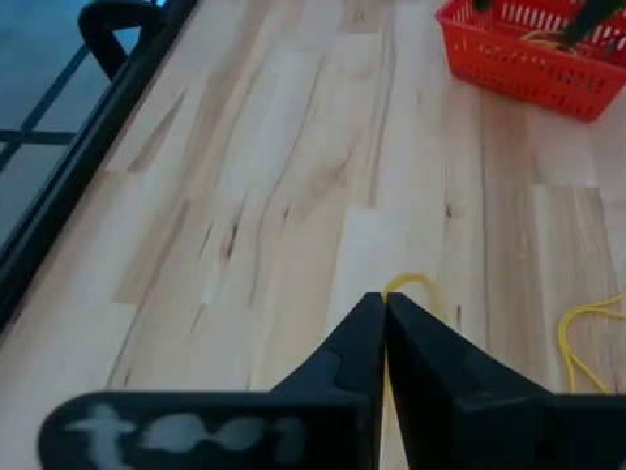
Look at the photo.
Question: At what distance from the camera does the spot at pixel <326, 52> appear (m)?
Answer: 0.418 m.

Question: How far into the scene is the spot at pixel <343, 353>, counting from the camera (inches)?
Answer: 2.8 in.

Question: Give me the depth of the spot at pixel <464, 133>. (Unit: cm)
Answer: 32.7 cm.

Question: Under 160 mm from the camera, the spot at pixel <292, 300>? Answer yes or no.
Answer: No.

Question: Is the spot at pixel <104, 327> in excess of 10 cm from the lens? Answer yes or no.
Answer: Yes.

